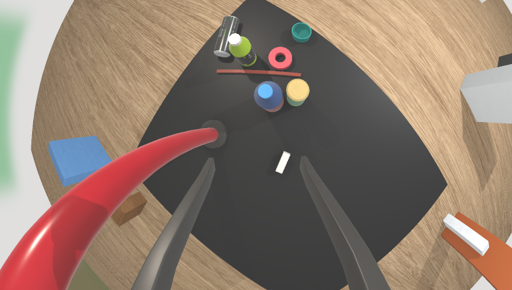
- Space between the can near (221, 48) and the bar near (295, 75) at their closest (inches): 1.7
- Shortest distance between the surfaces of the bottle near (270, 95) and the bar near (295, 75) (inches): 1.9
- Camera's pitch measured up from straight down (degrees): 12
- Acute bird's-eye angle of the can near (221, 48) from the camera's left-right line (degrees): 78
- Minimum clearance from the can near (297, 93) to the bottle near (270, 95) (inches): 0.4
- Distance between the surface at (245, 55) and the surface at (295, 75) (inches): 6.2
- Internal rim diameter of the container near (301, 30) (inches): 2.1
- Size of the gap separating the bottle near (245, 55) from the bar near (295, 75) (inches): 0.5
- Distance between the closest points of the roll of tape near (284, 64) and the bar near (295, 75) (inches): 0.3
